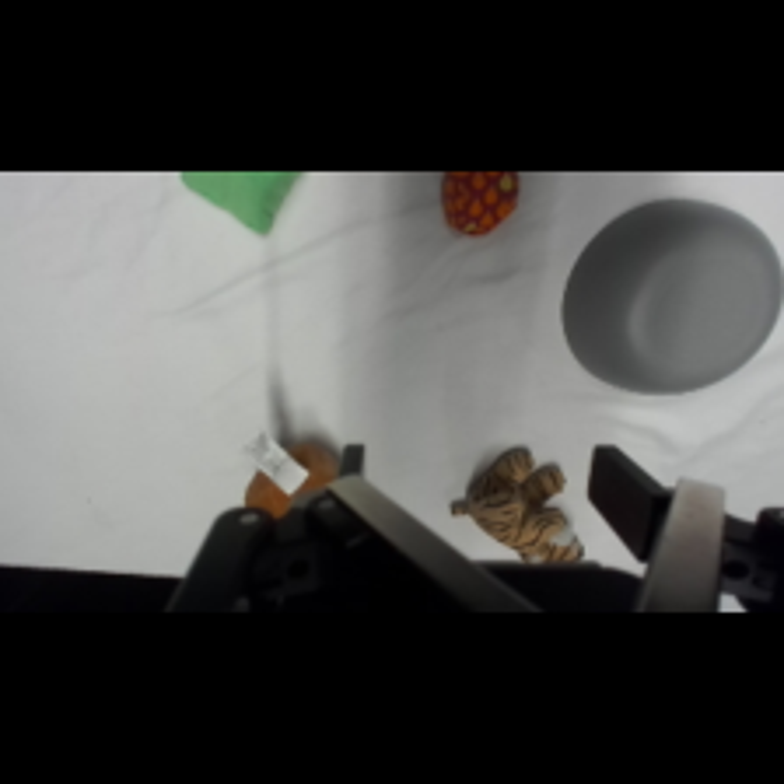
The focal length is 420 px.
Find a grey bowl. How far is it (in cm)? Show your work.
Location: (670, 299)
Opposite edges: (673, 201), (673, 390)
Span in the image = 390 − 201 = 189 px
Actual span ≈ 15.3 cm
Distance = focal length × actual span ÷ span in the image = 420 × 15.3 ÷ 189 = 34.0 cm
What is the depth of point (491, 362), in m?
0.413
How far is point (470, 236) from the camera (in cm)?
37.4
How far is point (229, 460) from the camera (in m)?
0.463
